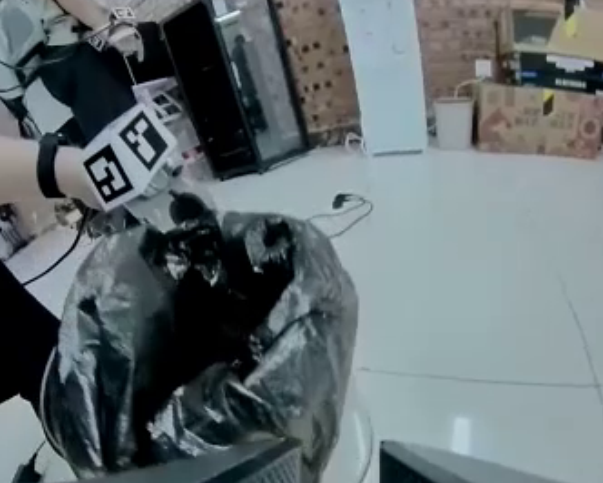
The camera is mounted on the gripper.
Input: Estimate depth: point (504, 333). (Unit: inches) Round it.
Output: 15
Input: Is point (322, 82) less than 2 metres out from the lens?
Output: Yes
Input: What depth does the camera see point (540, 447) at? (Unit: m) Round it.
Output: 0.21
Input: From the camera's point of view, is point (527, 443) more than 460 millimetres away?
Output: No
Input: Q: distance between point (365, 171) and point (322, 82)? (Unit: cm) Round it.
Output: 83
